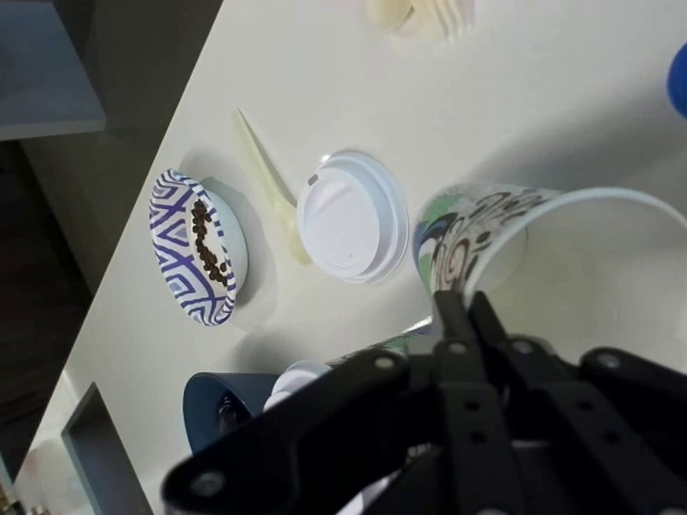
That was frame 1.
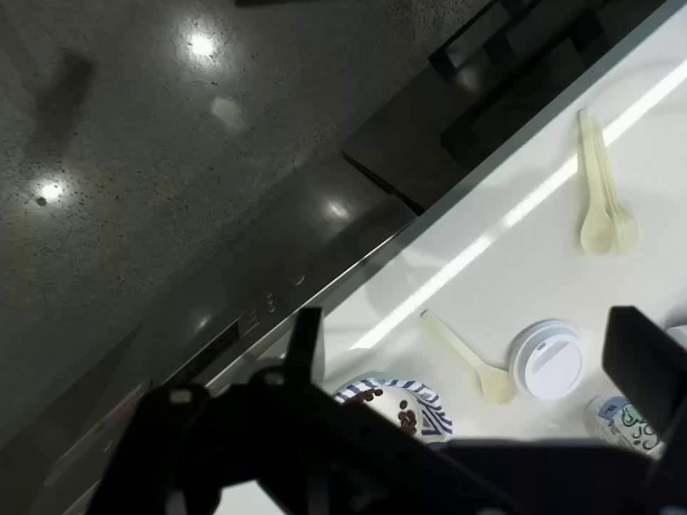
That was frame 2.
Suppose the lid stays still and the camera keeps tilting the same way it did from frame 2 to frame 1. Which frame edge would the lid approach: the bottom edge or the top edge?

the top edge

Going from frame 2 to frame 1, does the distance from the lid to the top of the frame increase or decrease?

decrease

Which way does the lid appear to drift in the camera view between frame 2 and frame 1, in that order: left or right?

left

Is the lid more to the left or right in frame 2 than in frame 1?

right

